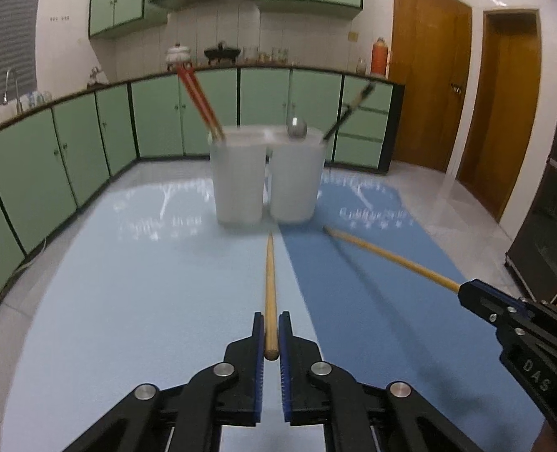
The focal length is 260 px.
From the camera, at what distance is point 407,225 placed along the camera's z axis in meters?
0.388

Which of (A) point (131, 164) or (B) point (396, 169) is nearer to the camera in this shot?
(A) point (131, 164)

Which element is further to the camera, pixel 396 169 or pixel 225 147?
pixel 396 169

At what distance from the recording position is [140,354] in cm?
18.3

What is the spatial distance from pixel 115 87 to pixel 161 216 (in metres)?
1.870

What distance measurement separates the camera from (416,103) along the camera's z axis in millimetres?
2023

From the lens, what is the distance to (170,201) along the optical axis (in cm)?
40.1

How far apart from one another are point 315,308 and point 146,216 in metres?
0.289

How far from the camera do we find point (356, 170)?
1946 millimetres

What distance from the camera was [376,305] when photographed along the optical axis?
249 mm

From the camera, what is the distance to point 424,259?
1.043 ft

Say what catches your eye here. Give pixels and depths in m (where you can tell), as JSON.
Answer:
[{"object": "darker blue mat", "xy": [375, 303], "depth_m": 0.251}, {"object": "metal spoon", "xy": [296, 129], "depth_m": 0.349}, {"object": "light blue mat", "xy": [124, 283], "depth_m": 0.251}, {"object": "wooden chopstick", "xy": [269, 278]}]

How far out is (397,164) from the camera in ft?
7.454

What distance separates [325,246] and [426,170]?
2.514 m

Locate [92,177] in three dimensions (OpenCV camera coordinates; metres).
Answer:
(-1.263, -0.370, 1.393)

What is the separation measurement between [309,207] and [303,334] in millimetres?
194

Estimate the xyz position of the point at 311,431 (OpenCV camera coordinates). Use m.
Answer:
(0.026, 0.150, 0.142)

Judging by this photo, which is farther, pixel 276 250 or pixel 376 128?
pixel 376 128
